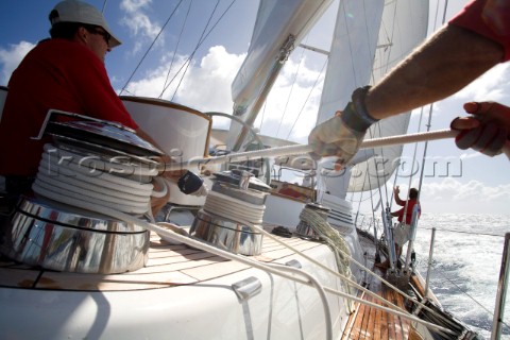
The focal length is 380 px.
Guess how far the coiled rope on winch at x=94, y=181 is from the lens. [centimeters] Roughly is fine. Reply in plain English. The distance between the lens and the coiled rope on winch at x=94, y=181 is 70 cm.
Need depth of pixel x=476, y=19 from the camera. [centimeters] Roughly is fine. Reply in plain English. From the viewpoint of this photo, pixel x=476, y=19 is 59 cm away.
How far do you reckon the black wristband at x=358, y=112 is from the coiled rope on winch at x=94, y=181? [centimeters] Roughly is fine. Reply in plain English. The distance separating the black wristband at x=358, y=112 and the coiled rope on winch at x=94, y=181 is roughly 52 cm.
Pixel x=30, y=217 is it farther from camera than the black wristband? no
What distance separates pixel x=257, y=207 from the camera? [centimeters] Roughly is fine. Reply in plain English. From where the picture was taken, pixel x=257, y=207 is about 112 cm away.
